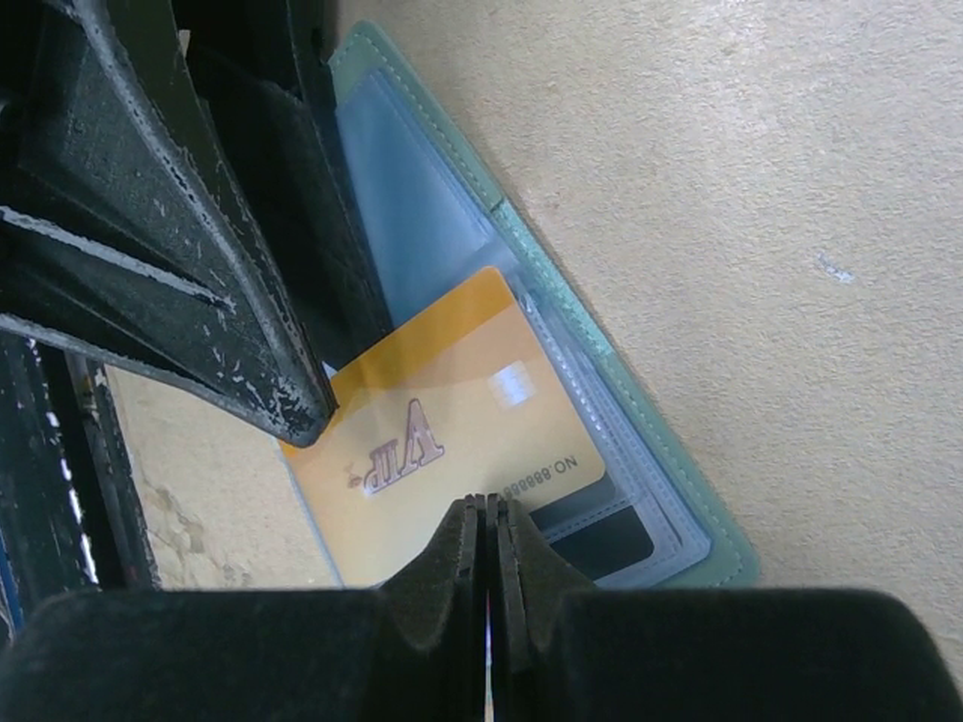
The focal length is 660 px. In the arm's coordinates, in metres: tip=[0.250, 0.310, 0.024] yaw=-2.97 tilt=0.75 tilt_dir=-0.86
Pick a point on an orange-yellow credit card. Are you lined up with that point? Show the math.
Orange-yellow credit card: pixel (453, 424)
Going straight down, the gripper lands at: (524, 502)
Offset right in the image ≈ -0.015 m
Offset up in the image ≈ 0.021 m
Image right, in the arm's axes = (cos(yaw), sin(yaw)) = (cos(-2.97), sin(-2.97)) = (-0.985, -0.171)
Image up, in the arm's axes = (-sin(yaw), cos(yaw)) = (0.171, -0.985)
Move = offset right × image right + offset up × image up = -0.015 × (-0.985, -0.171) + 0.021 × (0.171, -0.985) = (0.018, -0.018) m
Goal = tip + move = (0.250, 0.310) + (0.018, -0.018) = (0.268, 0.292) m
Length of the move = √(0.018² + (-0.018)²) = 0.025 m
Lined up (within 0.02 m)? 0.025 ≥ 0.02, so no
